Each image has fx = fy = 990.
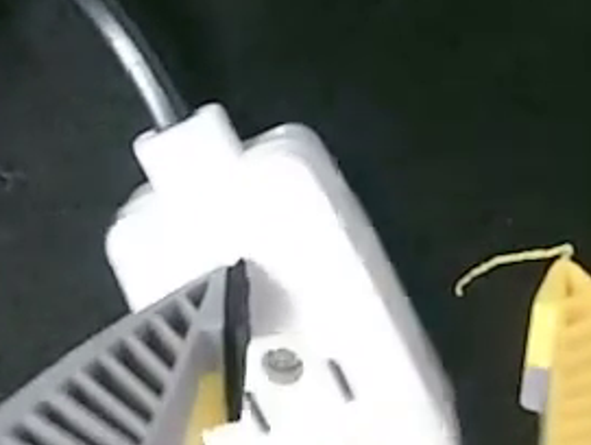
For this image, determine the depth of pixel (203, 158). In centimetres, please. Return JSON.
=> {"value_cm": 12}
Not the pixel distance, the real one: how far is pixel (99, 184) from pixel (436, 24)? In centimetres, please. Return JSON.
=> {"value_cm": 4}
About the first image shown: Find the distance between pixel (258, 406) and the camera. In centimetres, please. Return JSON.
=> {"value_cm": 13}
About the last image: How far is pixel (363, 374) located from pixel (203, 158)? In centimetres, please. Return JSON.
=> {"value_cm": 4}
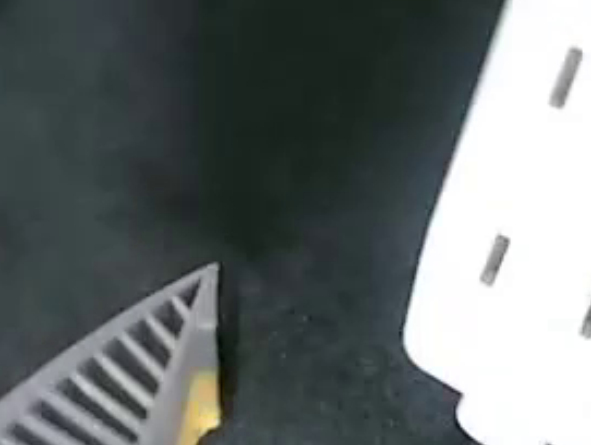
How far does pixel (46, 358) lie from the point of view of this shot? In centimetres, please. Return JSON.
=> {"value_cm": 15}
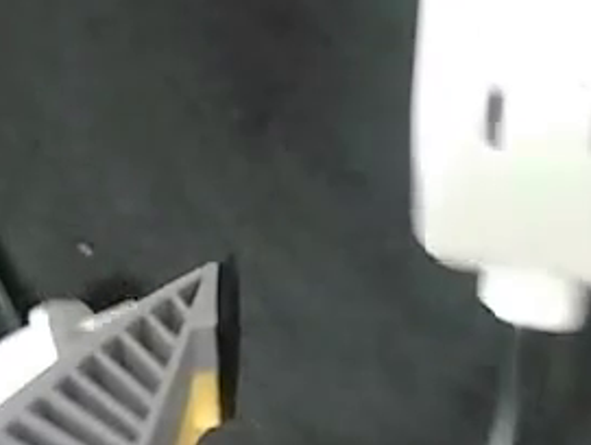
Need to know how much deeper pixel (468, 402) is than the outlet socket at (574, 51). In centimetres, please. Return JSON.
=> {"value_cm": 4}
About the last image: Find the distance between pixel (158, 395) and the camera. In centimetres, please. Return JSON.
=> {"value_cm": 11}
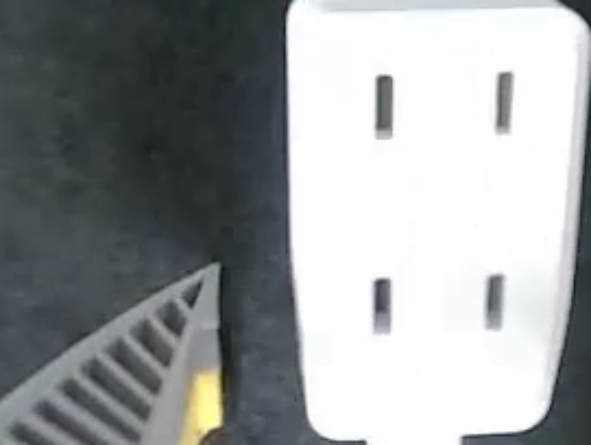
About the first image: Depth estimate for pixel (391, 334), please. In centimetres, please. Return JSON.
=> {"value_cm": 13}
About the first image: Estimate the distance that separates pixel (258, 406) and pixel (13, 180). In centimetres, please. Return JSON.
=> {"value_cm": 4}
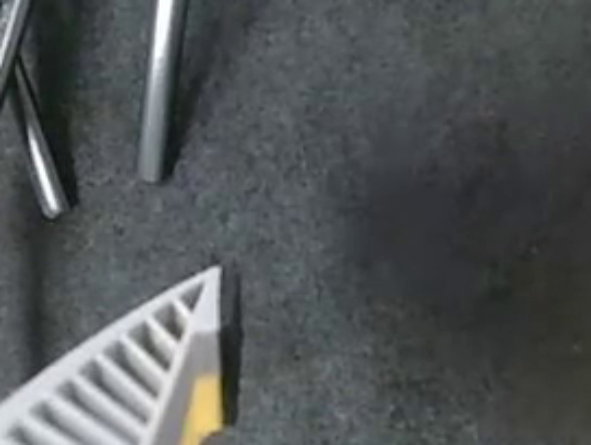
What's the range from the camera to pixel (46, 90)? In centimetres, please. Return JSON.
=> {"value_cm": 16}
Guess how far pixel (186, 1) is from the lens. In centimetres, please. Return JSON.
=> {"value_cm": 15}
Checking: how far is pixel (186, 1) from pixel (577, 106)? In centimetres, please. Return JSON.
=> {"value_cm": 6}
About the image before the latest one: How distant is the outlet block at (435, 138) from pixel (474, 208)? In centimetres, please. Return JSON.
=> {"value_cm": 1}
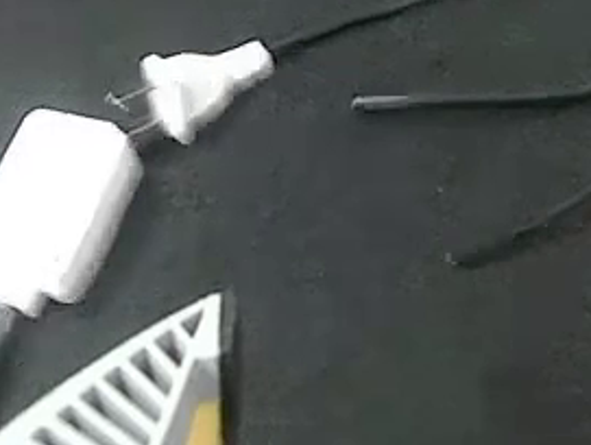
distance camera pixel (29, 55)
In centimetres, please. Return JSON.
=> {"value_cm": 34}
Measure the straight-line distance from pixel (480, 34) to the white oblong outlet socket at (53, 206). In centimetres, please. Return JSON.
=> {"value_cm": 15}
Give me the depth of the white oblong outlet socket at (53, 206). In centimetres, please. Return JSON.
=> {"value_cm": 28}
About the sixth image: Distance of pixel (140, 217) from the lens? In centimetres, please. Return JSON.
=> {"value_cm": 30}
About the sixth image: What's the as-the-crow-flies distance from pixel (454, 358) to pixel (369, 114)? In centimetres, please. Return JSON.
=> {"value_cm": 9}
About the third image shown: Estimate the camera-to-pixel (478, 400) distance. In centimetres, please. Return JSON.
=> {"value_cm": 15}
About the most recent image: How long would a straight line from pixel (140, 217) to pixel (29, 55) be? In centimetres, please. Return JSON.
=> {"value_cm": 8}
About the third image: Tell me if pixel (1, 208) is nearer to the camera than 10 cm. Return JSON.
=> {"value": false}
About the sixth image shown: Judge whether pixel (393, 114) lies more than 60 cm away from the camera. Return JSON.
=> {"value": false}
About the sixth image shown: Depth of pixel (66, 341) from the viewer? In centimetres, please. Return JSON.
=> {"value_cm": 28}
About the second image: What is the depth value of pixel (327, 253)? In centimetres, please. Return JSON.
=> {"value_cm": 14}
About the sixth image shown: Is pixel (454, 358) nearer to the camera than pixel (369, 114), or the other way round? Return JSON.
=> {"value": "pixel (454, 358)"}
